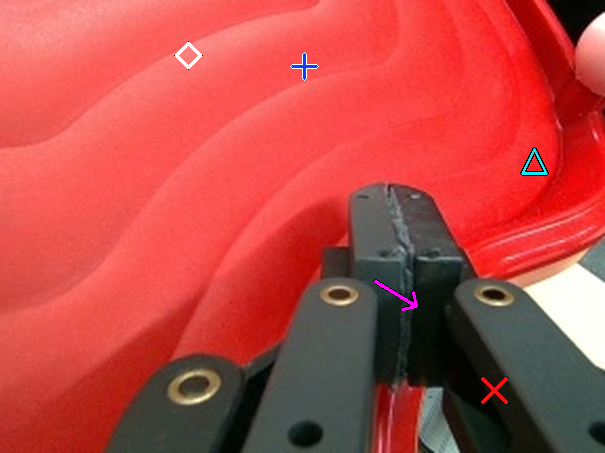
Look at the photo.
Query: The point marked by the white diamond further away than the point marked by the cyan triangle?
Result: No.
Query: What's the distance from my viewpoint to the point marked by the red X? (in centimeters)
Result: 5.9 cm.
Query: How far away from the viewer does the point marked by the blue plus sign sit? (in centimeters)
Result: 12.1 cm.
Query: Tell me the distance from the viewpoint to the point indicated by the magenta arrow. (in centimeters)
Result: 8.0 cm.
